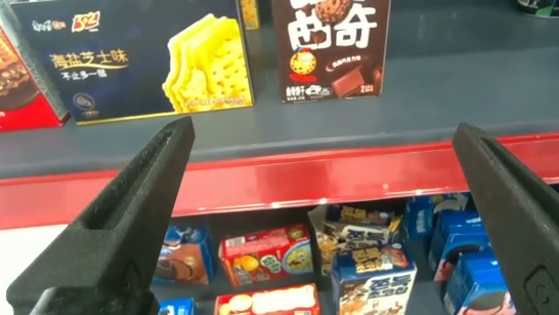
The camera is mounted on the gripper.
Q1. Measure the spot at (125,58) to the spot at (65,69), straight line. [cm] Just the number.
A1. 5.2

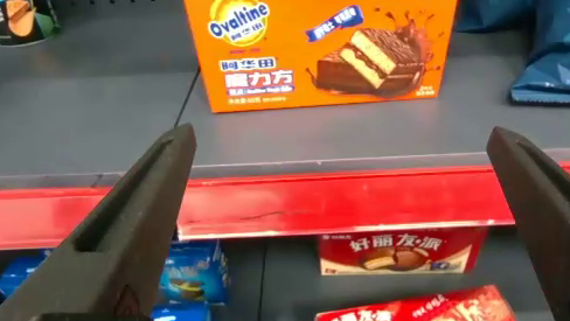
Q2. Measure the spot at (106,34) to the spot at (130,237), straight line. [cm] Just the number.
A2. 44.0

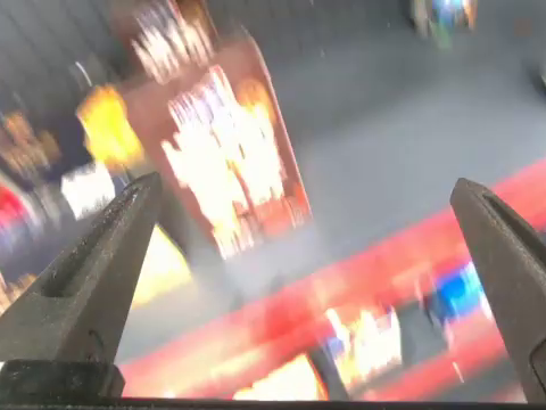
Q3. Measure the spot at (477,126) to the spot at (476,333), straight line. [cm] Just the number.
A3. 42.5

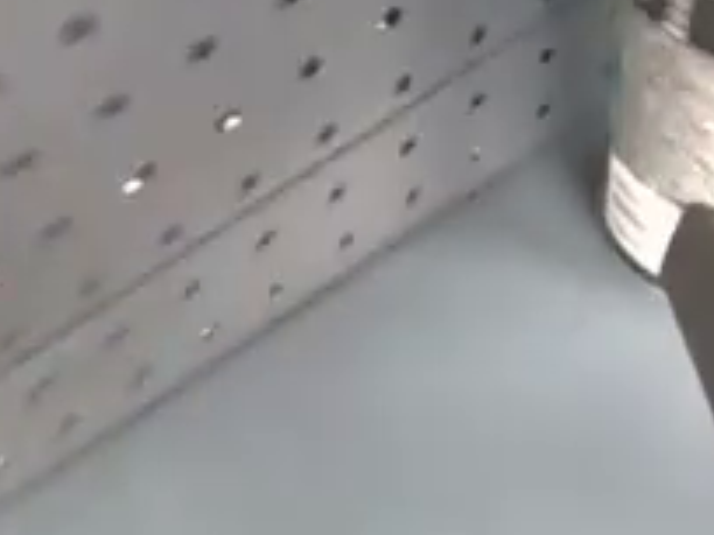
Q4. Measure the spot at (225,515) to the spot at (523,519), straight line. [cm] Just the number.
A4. 7.9

